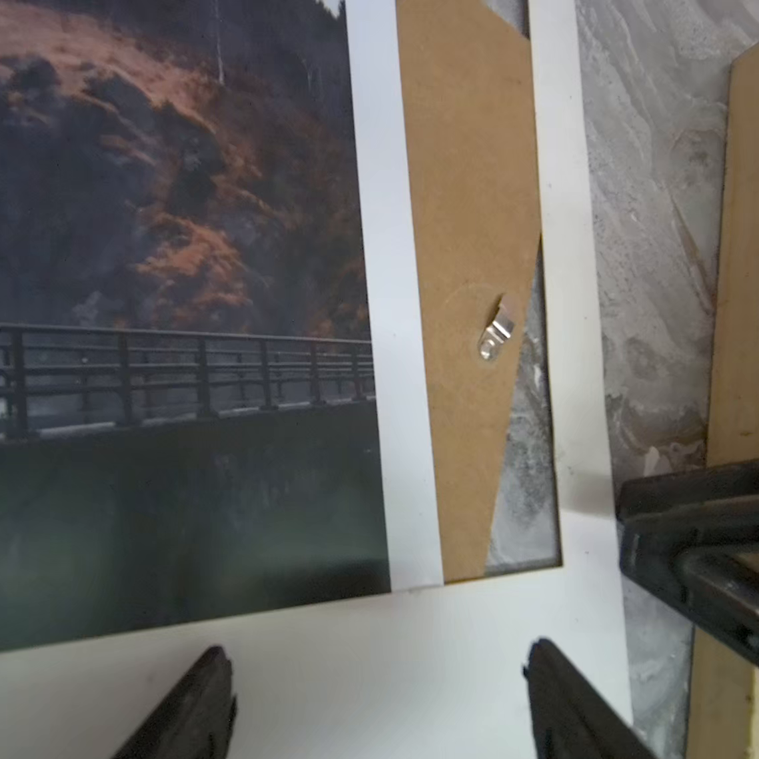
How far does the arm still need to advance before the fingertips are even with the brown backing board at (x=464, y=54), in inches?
5.0in
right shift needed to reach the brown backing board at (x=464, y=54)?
Yep
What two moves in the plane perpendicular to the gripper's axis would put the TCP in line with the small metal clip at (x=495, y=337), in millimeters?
40mm right; 43mm up
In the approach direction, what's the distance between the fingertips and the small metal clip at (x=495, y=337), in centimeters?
7.8cm
